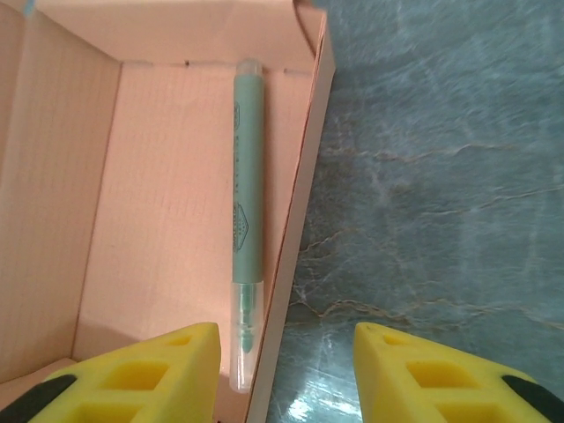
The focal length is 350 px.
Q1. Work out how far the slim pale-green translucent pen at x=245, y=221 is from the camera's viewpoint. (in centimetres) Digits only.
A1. 13.0

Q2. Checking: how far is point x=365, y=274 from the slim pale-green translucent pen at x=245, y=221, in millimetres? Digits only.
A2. 48

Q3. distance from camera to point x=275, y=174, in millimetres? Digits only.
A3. 134

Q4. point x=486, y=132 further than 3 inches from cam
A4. yes

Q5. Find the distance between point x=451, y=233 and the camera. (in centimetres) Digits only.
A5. 11.3

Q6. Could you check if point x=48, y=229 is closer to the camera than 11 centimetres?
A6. no

